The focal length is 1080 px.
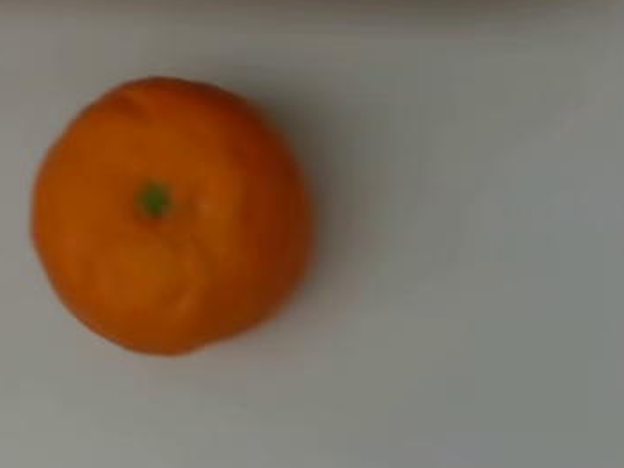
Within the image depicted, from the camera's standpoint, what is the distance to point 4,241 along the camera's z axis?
335 mm

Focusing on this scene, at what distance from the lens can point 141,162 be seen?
0.28 meters

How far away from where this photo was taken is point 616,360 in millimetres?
310

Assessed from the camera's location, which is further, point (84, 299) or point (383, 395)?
point (383, 395)

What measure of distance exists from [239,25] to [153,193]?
0.08 m

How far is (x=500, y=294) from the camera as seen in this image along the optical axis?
1.041ft

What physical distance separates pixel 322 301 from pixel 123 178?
0.07 m

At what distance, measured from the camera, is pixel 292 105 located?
0.33 m

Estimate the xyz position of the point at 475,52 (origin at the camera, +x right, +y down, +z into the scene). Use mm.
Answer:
(50, -55, 331)

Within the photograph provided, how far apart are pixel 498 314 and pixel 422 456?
1.87 inches

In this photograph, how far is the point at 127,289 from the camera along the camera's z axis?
0.28 metres

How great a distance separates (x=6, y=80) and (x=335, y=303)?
123mm

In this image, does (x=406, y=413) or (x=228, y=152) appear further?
(x=406, y=413)

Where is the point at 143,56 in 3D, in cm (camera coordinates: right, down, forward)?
(-5.2, -5.5, 34.1)

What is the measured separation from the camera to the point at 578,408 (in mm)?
309

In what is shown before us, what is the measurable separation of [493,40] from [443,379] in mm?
104

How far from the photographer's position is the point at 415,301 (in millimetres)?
320

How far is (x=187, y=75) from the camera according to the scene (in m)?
0.34

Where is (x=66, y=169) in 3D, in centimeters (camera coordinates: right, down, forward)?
(-6.4, -1.7, 29.0)

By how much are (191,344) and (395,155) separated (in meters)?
0.09

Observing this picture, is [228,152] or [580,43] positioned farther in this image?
[580,43]
